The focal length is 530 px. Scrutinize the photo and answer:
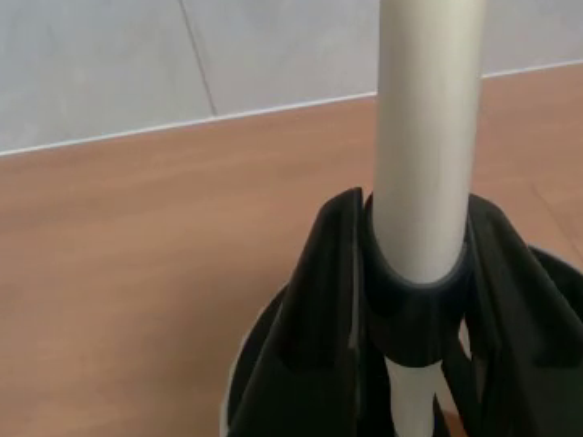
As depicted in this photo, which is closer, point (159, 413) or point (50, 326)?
point (159, 413)

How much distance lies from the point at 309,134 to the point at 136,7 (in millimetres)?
214

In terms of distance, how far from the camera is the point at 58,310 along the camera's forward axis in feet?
1.463

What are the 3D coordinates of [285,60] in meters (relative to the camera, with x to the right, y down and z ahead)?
(-0.006, -0.181, 0.617)

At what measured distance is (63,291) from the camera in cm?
46.1

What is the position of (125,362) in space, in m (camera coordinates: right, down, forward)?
(-0.120, 0.106, 0.402)

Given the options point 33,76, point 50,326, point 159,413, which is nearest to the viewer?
point 159,413

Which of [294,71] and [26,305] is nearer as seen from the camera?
[26,305]

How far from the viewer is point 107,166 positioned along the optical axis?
0.578 meters

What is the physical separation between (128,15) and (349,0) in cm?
23.0

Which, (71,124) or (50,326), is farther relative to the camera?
(71,124)

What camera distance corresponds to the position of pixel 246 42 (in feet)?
1.974

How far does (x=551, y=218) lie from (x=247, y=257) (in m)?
0.275

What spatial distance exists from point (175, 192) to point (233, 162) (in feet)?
0.220

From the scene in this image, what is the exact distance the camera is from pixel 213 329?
0.412m

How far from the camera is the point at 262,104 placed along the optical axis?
649 mm

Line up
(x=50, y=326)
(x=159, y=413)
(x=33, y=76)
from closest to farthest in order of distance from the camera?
(x=159, y=413) → (x=50, y=326) → (x=33, y=76)

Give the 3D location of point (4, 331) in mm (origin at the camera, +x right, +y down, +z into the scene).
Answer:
(-220, 88, 439)

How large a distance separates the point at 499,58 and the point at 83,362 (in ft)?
1.830

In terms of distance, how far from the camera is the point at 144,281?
457 millimetres

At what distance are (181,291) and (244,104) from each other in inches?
11.25

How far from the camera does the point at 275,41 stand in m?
0.602

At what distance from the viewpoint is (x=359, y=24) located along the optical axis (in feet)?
1.948
